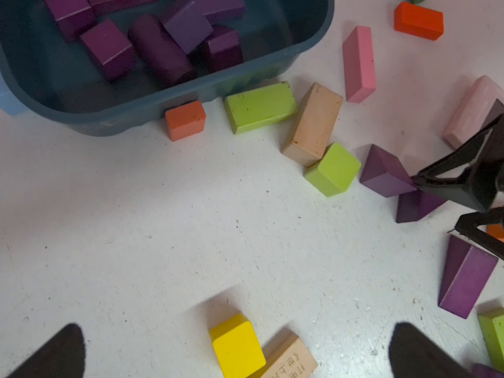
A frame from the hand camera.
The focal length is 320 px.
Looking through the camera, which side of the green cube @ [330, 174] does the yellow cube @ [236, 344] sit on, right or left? left
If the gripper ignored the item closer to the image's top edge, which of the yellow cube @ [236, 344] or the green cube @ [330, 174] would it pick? the yellow cube
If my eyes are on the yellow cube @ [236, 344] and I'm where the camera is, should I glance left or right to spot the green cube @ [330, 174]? right
